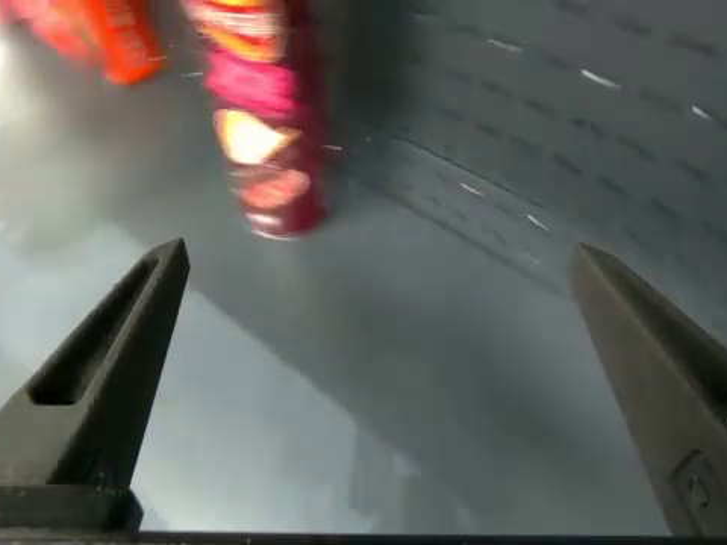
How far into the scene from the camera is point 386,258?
1.154 feet

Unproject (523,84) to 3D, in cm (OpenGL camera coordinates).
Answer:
(7.5, 8.9, -23.7)

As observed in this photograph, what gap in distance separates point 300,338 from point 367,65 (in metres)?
0.172

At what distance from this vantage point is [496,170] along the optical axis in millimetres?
285

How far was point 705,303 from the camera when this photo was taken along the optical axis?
9.99 inches

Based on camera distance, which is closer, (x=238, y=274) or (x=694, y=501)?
(x=694, y=501)

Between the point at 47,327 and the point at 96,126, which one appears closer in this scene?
the point at 47,327

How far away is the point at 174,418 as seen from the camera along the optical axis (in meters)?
0.286

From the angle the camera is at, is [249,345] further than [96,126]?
No

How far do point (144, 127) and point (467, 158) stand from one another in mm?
292

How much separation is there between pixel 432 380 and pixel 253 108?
19.1 centimetres

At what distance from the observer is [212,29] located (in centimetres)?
24.7

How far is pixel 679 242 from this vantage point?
0.790 feet

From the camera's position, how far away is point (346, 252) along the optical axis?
35.6cm

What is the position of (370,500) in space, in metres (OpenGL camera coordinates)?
(0.003, -0.121, -0.264)

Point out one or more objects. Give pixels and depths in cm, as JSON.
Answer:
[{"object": "can", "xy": [261, 106], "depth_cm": 27.8}]

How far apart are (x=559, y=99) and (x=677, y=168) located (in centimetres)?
5.9

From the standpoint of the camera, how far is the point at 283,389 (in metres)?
0.298
